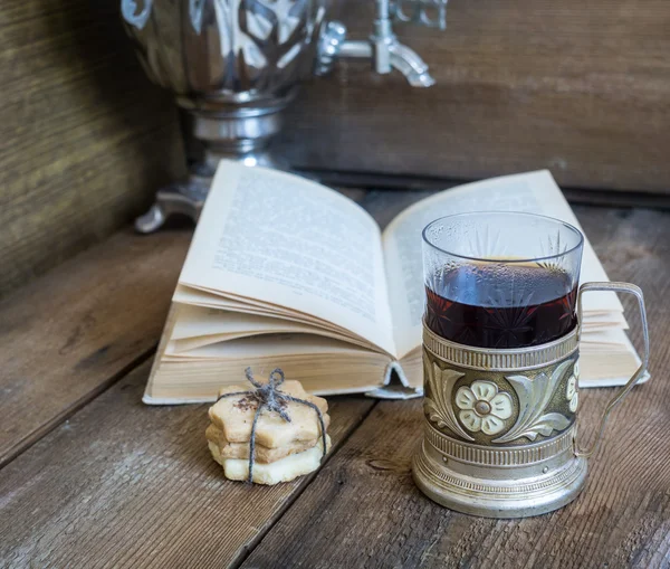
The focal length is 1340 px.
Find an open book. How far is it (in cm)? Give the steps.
Location: (335, 290)
Edge pixels: (174, 296), (606, 276)
Size in the image = sqrt((606 - 174)^2 + (296 - 276)^2) = 432 px
Actual size: about 22.9 cm
Distance from the camera = focal length * actual size / size in the image = 1340 * 22.9 / 432 = 71.0 cm
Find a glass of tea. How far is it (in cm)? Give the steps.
Location: (506, 364)
Edge pixels: (501, 517), (508, 212)
Size in the image = sqrt((508 - 501)^2 + (517 - 212)^2) = 305 px
Actual size: about 13.3 cm
Distance from the camera = focal length * actual size / size in the image = 1340 * 13.3 / 305 = 58.4 cm
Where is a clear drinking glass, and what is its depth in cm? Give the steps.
Location: (501, 278)
Edge pixels: (424, 277), (578, 280)
Size in the image = sqrt((578 - 424)^2 + (280 - 277)^2) = 154 px
Actual size: about 6.7 cm
Distance from the camera = focal length * actual size / size in the image = 1340 * 6.7 / 154 = 58.3 cm
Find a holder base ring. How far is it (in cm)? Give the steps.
Location: (499, 489)
Edge pixels: (417, 484), (580, 491)
Size in the image = sqrt((580 - 417)^2 + (491 - 484)^2) = 163 px
Actual size: about 7.3 cm
Distance from the camera = focal length * actual size / size in the image = 1340 * 7.3 / 163 = 60.0 cm
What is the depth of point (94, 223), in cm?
100.8
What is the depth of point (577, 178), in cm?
104.0
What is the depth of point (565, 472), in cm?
60.3
